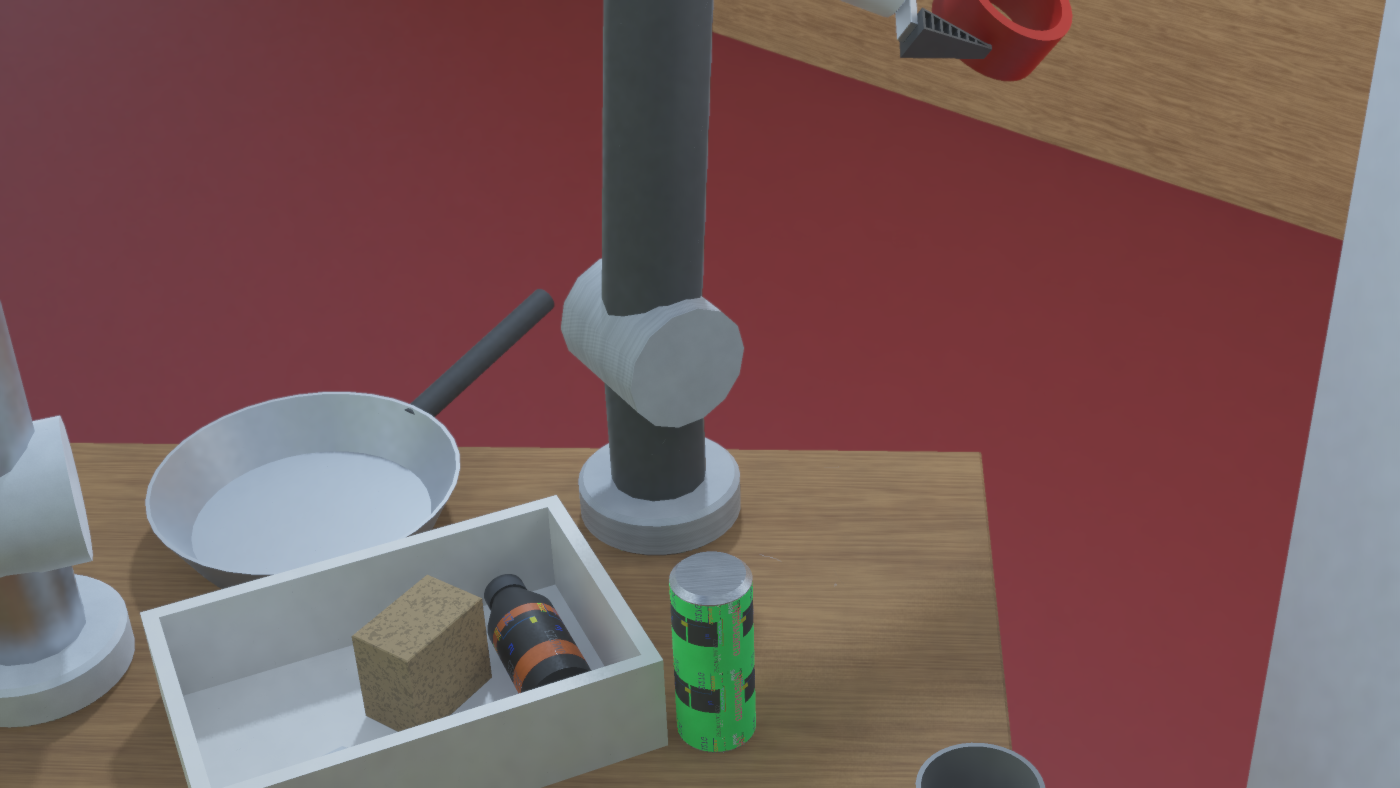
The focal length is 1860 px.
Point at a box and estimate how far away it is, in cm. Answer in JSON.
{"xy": [422, 655], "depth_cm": 121.6}
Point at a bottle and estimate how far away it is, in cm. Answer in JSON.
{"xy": [530, 636], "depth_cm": 125.6}
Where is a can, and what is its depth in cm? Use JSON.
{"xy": [713, 651], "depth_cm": 117.7}
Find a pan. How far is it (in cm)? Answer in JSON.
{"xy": [317, 472], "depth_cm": 150.9}
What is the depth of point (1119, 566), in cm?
276.1
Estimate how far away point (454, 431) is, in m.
3.120
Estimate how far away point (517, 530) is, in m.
1.339
